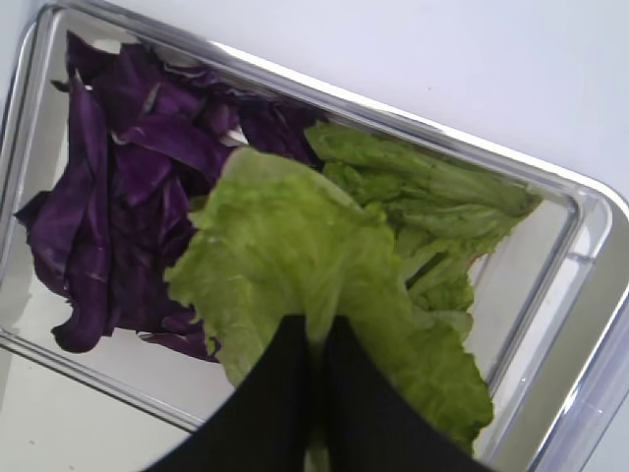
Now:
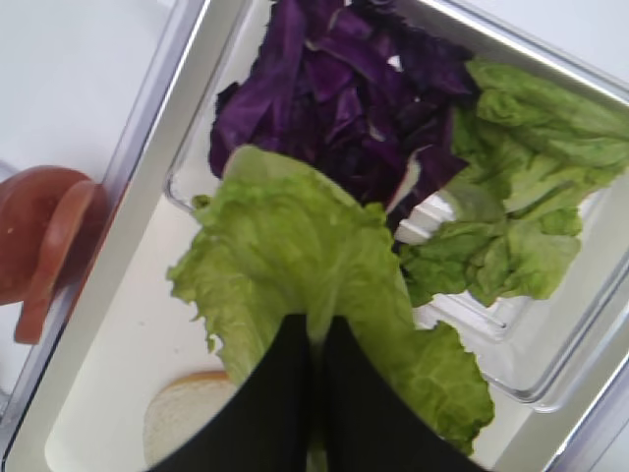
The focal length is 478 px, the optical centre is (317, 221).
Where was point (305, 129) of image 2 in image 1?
[132, 232]
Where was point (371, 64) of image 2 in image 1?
[196, 148]
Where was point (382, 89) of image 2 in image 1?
[214, 175]
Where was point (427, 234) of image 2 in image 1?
hidden
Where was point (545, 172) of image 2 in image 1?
[415, 246]
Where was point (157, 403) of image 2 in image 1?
out of view
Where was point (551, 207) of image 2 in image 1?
[430, 283]
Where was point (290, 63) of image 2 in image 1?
[96, 163]
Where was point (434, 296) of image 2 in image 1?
hidden
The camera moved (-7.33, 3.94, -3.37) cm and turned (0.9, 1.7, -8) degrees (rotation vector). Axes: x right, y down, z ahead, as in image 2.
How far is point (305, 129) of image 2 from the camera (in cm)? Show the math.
Match in image 1: (132, 232)
Lens distortion: small
Corrected for the turn = (132, 232) rotated by (-0.9, -1.7, 8) degrees = (115, 212)
Parallax in x = 115 − 305 = -190 px
Pixels from centre = 115 − 317 = -202 px
Depth = (focal length × move right − pixels from centre × move ahead) / parallax = (478 × (-7.33) − (-202) × (-3.37)) / (-190) = (-3503.74 − 680.74) / (-190) = -4184.48 / (-190) = 22.0 cm
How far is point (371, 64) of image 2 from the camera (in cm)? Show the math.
Match in image 1: (196, 148)
Lens distortion: small
Corrected for the turn = (196, 148) rotated by (-0.9, -1.7, 8) degrees = (192, 138)
Parallax in x = 192 − 371 = -179 px
Pixels from centre = 192 − 317 = -125 px
Depth = (focal length × move right − pixels from centre × move ahead) / parallax = (478 × (-7.33) − (-125) × (-3.37)) / (-179) = (-3503.74 − 421.25) / (-179) = -3924.99 / (-179) = 21.9 cm
